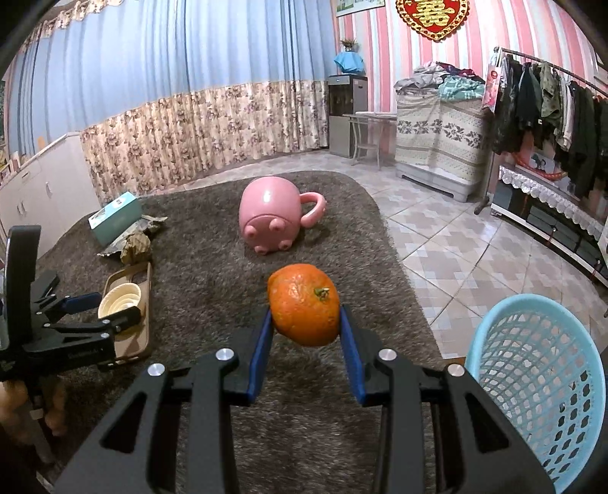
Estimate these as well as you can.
quick one: x, y, z of the pink mug from the camera in centimetres? axes x right, y down, z forward.
-3.5, -3.2, 24.0

